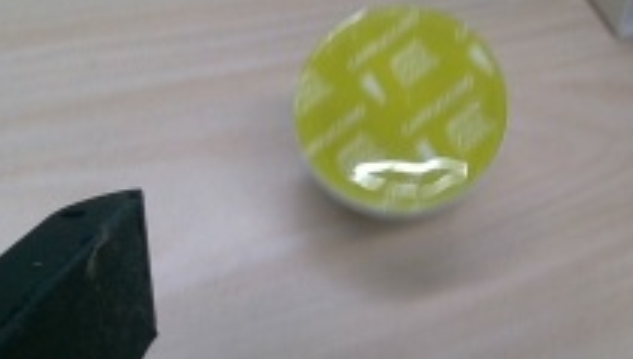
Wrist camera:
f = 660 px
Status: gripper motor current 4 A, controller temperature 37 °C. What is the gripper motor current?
4 A

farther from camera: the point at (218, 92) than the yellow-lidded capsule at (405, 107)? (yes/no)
Yes.

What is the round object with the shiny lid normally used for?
It looks like a coffee capsule, normally used for brewing a drink in a machine.

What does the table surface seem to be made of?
It looks like pale wood or a wood-effect laminate.

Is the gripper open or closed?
Seems open, only one finger visible

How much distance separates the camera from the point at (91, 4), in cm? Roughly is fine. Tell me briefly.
The point at (91, 4) sits 22 centimeters from the camera.

